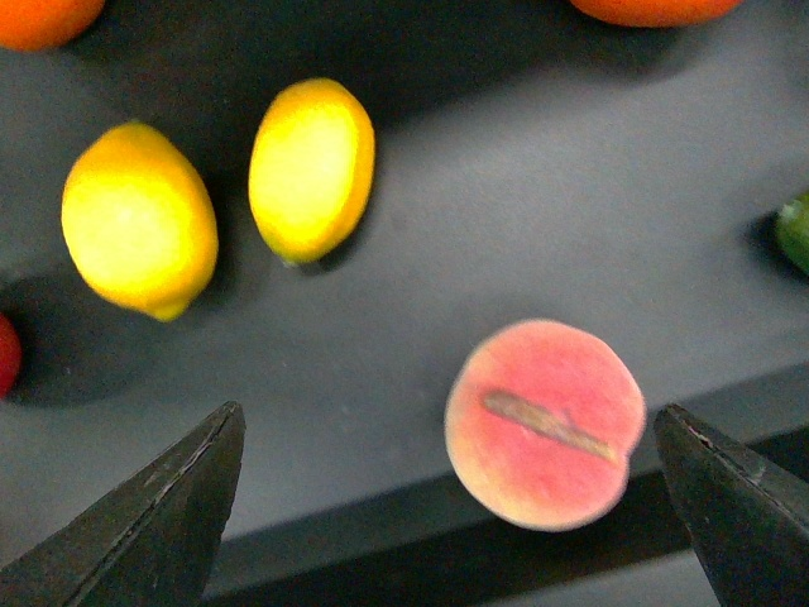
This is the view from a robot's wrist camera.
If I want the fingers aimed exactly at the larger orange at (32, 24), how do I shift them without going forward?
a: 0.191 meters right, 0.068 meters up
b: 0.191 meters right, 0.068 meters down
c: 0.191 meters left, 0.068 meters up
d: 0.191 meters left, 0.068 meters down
c
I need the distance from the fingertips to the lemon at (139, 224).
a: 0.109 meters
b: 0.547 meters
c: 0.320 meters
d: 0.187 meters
d
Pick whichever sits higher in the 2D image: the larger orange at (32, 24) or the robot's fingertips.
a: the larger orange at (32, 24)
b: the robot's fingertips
a
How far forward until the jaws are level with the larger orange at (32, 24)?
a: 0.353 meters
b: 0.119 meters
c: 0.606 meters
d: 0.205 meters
d
